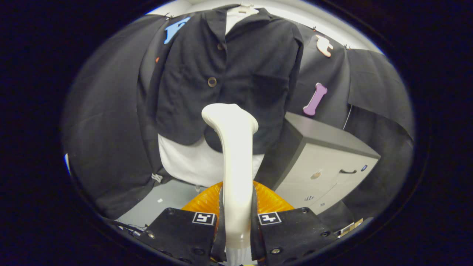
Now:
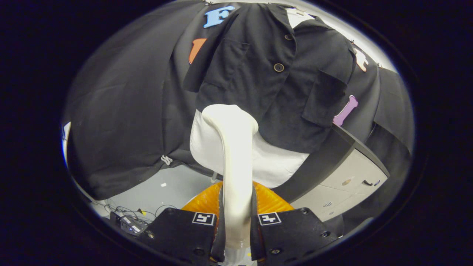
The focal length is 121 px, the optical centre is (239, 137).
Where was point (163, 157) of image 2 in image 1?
[153, 175]
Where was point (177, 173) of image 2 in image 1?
[169, 188]
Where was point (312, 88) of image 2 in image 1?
[248, 93]
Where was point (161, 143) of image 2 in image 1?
[148, 163]
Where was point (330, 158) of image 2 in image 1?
[286, 156]
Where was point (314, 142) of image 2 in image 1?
[265, 143]
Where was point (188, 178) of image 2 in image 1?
[182, 192]
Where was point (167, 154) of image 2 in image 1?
[156, 172]
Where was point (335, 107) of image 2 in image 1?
[278, 105]
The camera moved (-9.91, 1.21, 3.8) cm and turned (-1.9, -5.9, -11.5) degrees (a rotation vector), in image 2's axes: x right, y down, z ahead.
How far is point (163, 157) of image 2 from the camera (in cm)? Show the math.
Same point in image 1: (153, 175)
Lens distortion: too large to triangulate
Depth by eye ~ 122.8 cm
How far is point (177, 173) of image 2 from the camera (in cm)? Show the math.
Same point in image 1: (169, 188)
Lens distortion: too large to triangulate
Depth by eye ~ 124.3 cm
